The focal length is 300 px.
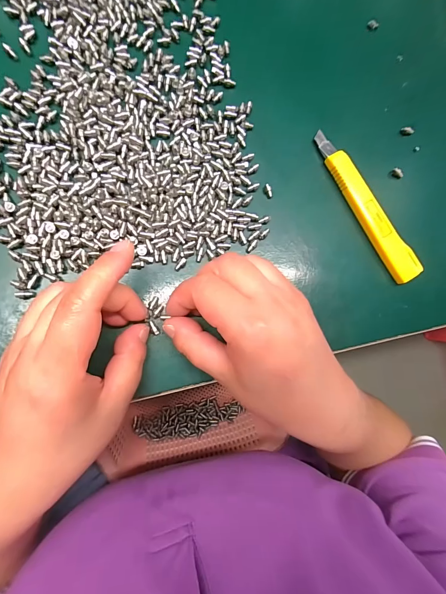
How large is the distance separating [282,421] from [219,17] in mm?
302

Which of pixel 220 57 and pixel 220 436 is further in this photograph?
pixel 220 436

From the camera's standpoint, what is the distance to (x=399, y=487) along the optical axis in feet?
0.756

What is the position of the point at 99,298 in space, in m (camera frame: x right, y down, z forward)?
(-0.061, 0.001, 0.148)

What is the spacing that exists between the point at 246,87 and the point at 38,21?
15.8 cm

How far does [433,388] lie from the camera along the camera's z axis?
1.100 m

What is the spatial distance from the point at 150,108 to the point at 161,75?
2.9cm

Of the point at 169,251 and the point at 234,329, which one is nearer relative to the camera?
the point at 234,329

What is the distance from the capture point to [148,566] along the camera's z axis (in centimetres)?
18.0

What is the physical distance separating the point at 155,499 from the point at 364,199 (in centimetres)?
27.7

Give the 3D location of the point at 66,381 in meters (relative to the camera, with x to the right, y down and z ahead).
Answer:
(-0.074, 0.040, 0.141)

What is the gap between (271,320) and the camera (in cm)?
15.8

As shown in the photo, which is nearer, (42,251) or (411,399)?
(42,251)

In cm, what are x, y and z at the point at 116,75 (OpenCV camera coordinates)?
(-7.8, -16.2, 21.8)

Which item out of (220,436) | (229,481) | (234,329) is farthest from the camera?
(220,436)

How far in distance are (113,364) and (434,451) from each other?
0.929 ft

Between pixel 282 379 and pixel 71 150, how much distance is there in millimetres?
207

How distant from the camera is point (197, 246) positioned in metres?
0.215

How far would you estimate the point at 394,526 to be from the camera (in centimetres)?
20.4

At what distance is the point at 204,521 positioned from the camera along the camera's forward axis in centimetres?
20.2

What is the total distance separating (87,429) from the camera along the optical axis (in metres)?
0.154

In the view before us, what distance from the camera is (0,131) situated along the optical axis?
20.3 centimetres

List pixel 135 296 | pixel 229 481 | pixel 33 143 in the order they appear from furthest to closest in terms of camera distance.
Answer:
pixel 229 481, pixel 33 143, pixel 135 296
